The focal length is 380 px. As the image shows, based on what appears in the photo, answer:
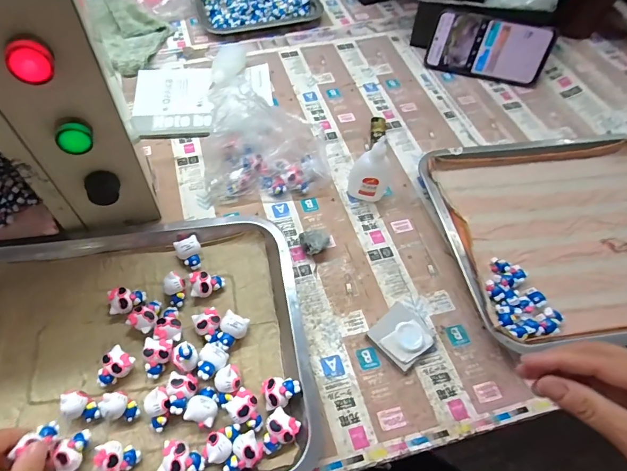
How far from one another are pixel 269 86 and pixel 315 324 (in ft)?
1.20

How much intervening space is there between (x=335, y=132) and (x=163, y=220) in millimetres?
262

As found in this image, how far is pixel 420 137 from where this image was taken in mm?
541

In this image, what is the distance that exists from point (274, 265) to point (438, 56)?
42.7 cm

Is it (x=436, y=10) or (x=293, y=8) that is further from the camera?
(x=293, y=8)

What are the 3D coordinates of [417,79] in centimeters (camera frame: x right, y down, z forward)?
(15.2, -23.4, 60.1)

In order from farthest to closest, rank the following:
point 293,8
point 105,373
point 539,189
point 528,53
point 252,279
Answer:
point 293,8, point 528,53, point 539,189, point 252,279, point 105,373

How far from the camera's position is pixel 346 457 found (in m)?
0.32

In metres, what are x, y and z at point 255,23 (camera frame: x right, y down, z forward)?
(-0.100, -0.348, 0.625)

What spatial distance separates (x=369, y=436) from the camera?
33.4cm

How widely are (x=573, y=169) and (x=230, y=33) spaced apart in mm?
530

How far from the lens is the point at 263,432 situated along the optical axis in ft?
1.03

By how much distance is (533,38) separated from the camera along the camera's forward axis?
1.855 feet

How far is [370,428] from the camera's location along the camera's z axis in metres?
0.34

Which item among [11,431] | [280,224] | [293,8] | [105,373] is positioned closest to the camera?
[11,431]

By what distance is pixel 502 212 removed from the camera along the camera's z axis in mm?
482

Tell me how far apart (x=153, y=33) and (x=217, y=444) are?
0.61 m

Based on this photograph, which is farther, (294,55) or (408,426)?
(294,55)

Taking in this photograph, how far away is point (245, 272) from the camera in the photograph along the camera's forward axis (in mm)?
400

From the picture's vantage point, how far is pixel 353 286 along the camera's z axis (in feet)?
1.36

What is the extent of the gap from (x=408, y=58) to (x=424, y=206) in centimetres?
27.9

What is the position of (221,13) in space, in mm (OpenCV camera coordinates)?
(-158, -372, 632)

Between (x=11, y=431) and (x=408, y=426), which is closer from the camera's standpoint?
(x=11, y=431)
